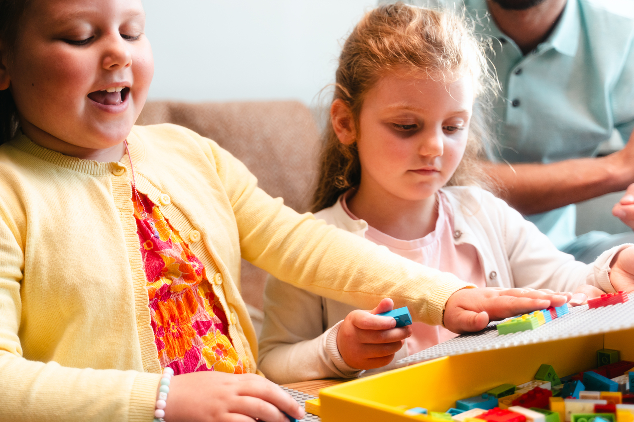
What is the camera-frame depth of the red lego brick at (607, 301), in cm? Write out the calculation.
Edges: (587, 303), (627, 295)
True span parallel to the image plane ≈ 4.1 cm
Span in the image = sqrt((627 - 587)^2 + (303 - 295)^2) = 41 px
Focal length ≈ 610 px
Depth = focal length * true span / span in the image = 610 * 4.1 / 41 = 61.0 cm
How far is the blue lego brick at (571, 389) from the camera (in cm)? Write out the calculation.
Edges: (561, 389), (585, 389)
True span parallel to the image plane ≈ 2.3 cm
Span in the image = 585 - 561 = 24 px
Depth = focal length * true span / span in the image = 610 * 2.3 / 24 = 58.5 cm
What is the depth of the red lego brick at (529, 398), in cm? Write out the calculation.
Edges: (512, 402), (548, 402)
True span parallel to the image plane ≈ 3.3 cm
Span in the image = 548 - 512 = 36 px
Depth = focal length * true span / span in the image = 610 * 3.3 / 36 = 55.9 cm
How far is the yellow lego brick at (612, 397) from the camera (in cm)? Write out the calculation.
Edges: (599, 397), (622, 397)
True span parallel to the image plane ≈ 2.0 cm
Span in the image = 622 - 599 = 23 px
Depth = focal length * true span / span in the image = 610 * 2.0 / 23 = 53.0 cm
